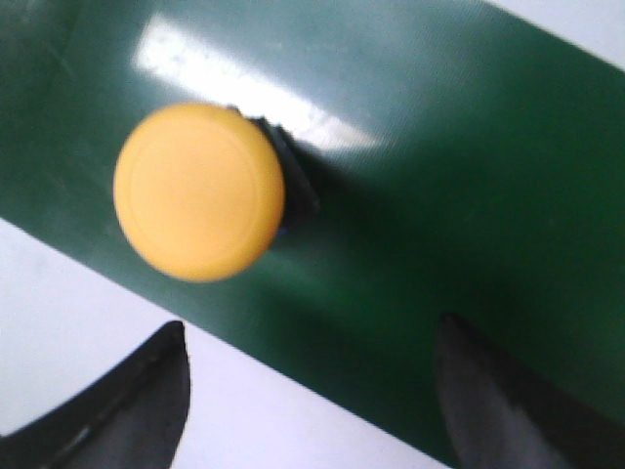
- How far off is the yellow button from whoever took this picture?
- 10.0 cm.
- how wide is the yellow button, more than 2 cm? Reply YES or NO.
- YES.
